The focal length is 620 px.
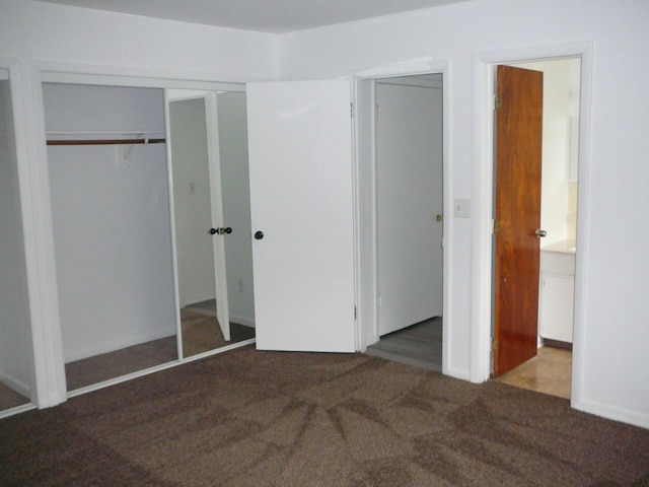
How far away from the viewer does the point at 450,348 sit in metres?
4.19

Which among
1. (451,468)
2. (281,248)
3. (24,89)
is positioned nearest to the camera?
(451,468)

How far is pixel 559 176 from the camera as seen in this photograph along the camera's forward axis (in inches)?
192

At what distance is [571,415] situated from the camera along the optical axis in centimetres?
352

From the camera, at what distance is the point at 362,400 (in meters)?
3.81

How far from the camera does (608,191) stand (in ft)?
10.9

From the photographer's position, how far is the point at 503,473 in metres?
2.94

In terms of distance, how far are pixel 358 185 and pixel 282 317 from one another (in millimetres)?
1143

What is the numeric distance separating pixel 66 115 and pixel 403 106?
2561 mm

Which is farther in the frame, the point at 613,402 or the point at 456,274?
the point at 456,274

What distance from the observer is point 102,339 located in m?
4.88

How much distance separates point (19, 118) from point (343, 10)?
2.07 metres

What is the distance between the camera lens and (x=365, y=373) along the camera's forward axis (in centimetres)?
427

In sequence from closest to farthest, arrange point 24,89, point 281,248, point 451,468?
point 451,468
point 24,89
point 281,248

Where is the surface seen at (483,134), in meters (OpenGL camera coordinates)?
(0.98, 0.67, -3.84)

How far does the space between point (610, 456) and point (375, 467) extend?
3.80ft

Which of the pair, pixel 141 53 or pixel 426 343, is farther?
pixel 426 343

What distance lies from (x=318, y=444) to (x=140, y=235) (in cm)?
254

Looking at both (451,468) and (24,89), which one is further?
(24,89)

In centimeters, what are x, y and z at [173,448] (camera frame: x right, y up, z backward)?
(-78, -107, -326)

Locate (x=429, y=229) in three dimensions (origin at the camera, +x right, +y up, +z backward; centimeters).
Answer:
(92, 12, -546)

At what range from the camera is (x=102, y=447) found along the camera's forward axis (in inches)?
129

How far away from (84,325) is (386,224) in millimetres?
2466
